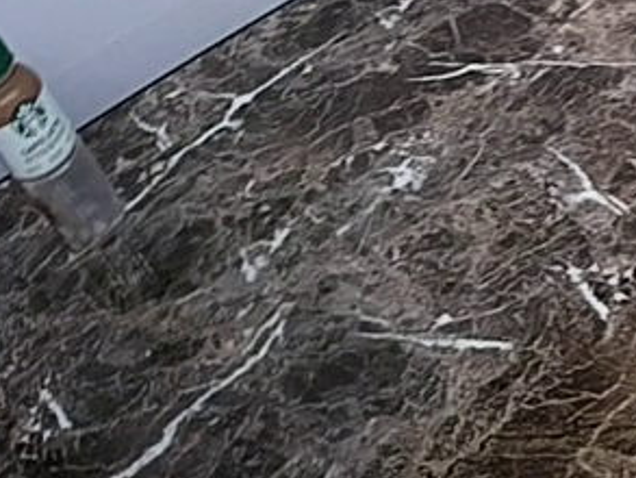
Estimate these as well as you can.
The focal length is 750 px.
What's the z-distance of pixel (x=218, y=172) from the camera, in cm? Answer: 52.7
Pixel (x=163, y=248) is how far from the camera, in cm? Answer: 49.3
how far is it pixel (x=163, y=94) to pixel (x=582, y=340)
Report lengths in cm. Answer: 39.3
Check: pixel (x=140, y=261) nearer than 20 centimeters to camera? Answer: no
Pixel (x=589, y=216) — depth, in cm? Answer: 42.3
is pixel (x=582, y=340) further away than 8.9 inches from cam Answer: yes
